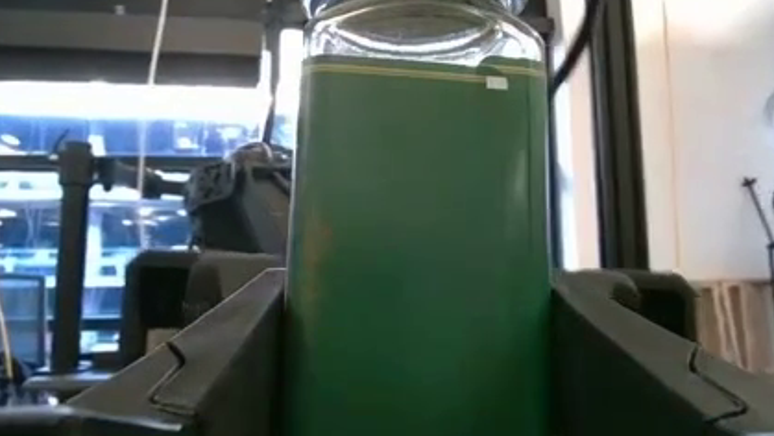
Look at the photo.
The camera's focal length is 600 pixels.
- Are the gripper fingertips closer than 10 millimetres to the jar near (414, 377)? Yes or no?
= no
